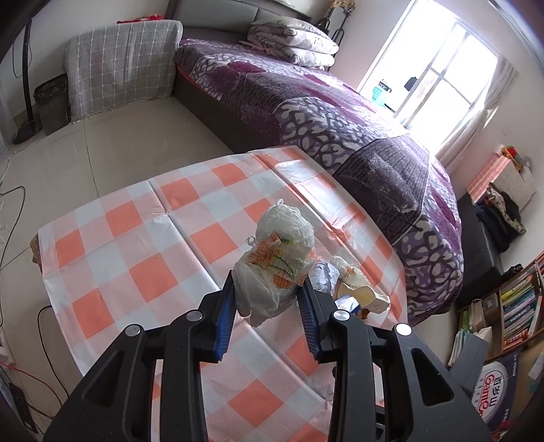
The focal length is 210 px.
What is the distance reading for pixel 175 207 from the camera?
0.327m

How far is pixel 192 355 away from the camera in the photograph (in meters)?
0.056

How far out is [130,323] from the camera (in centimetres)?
20.6

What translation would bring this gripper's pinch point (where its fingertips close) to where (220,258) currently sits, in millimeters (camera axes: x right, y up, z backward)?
(-71, -15, -179)

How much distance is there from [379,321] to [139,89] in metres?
1.446

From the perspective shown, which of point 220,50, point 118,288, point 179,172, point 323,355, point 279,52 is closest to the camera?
point 323,355

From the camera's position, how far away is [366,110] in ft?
3.355

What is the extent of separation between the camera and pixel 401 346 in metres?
0.053

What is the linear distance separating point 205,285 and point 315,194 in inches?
12.22

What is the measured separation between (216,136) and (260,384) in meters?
0.969

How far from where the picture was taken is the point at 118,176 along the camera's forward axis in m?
0.615

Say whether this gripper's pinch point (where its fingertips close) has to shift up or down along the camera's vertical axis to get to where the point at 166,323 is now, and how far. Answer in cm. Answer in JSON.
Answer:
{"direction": "down", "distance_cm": 9.2}

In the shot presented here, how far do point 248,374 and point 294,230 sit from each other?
0.751ft

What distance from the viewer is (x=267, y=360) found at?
24.3cm

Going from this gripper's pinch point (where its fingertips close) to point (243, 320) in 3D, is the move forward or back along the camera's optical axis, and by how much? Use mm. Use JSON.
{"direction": "forward", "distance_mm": 138}

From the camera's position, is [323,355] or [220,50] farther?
[220,50]

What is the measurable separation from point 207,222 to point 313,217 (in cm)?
20.8

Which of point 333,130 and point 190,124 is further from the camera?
point 190,124

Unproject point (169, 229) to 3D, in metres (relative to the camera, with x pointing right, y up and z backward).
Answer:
(-0.155, -0.006, -0.303)

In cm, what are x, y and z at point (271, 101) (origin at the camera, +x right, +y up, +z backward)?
(1.1, 41.7, -61.9)

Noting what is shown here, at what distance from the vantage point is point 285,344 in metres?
0.265

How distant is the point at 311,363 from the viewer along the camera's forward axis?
0.258 m

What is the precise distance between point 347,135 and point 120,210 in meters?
0.616

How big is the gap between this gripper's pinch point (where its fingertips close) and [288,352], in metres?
0.198

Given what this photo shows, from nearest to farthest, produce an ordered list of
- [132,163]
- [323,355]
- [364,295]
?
[323,355] < [364,295] < [132,163]

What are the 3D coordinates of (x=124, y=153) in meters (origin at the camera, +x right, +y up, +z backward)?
(-0.593, 0.299, -0.684)
